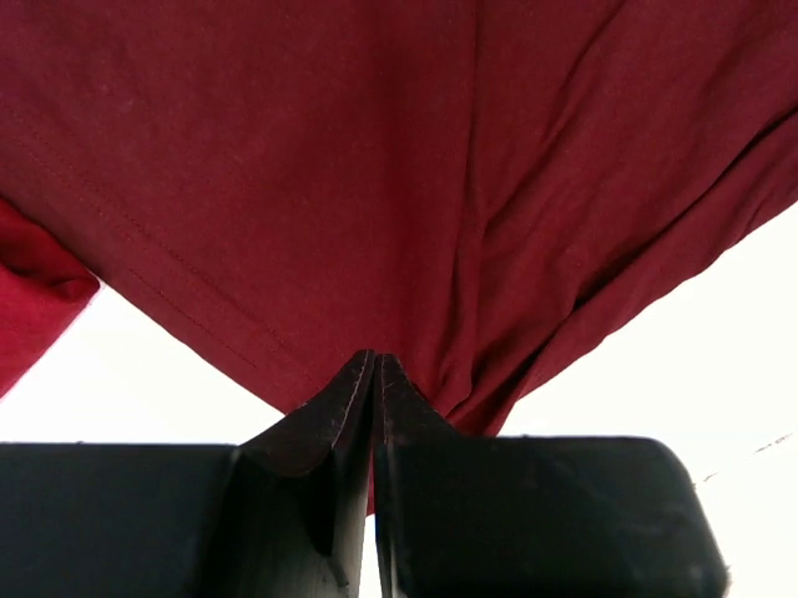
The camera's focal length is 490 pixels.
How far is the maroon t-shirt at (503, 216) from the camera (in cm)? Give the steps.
Real span ~ 30.8 cm
Opposite edges: (30, 216), (771, 216)
Span in pixels = 771 - 30 = 741 px
Depth = focal length * real span / span in pixels = 490 * 30.8 / 741 = 20.4 cm
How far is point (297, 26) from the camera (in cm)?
16.8
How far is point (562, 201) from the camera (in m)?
0.207
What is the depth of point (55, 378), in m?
0.232
